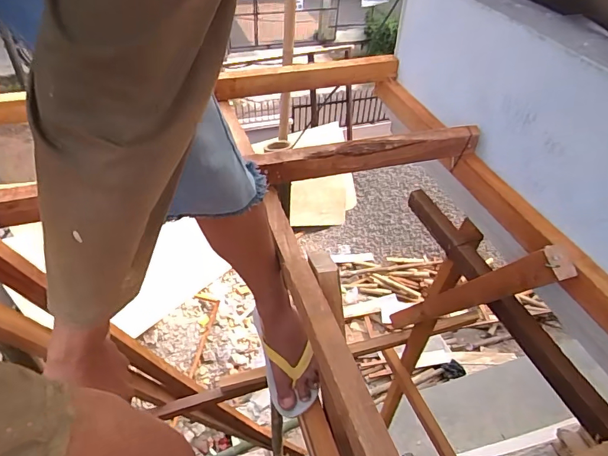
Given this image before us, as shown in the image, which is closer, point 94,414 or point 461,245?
point 94,414

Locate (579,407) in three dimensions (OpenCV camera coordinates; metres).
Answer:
(0.528, 0.345, 0.794)

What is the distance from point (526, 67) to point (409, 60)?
39.0 centimetres

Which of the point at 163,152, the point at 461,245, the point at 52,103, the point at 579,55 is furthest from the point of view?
the point at 461,245

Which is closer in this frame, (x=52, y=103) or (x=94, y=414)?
(x=94, y=414)

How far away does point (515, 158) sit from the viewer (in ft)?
2.70

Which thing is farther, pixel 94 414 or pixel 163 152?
pixel 163 152

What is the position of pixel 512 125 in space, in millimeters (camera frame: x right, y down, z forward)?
(398, -195, 806)

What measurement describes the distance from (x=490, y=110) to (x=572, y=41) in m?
0.17

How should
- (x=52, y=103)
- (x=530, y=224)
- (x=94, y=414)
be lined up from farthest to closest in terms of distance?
1. (x=530, y=224)
2. (x=52, y=103)
3. (x=94, y=414)

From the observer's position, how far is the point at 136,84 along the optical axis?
0.855ft

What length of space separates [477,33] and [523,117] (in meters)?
0.21

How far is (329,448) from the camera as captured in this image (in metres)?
0.69

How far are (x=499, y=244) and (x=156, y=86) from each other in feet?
2.89

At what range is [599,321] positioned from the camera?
0.67 m

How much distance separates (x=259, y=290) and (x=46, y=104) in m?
0.53

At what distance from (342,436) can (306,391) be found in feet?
0.34

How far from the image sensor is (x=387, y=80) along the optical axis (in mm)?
1206

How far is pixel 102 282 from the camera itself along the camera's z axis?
0.35 m

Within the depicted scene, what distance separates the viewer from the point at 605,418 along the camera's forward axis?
775mm

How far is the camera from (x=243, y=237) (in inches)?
25.86

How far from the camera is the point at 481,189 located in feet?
2.89

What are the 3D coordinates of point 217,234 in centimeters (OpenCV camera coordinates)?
(-13.5, 1.0, 65.2)
